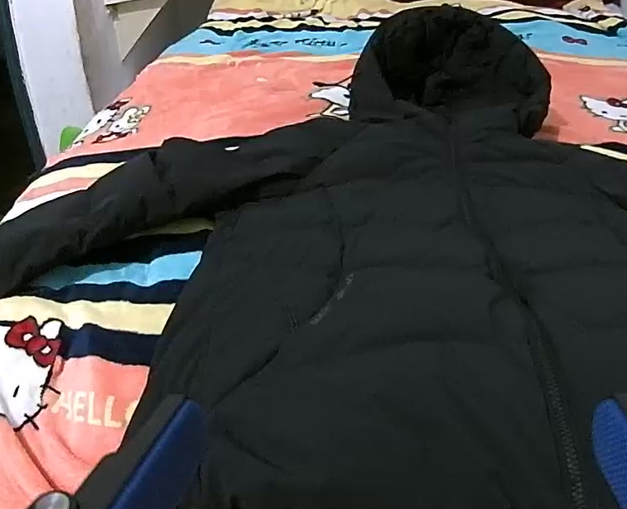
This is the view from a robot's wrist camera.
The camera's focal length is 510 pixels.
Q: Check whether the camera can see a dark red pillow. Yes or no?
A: no
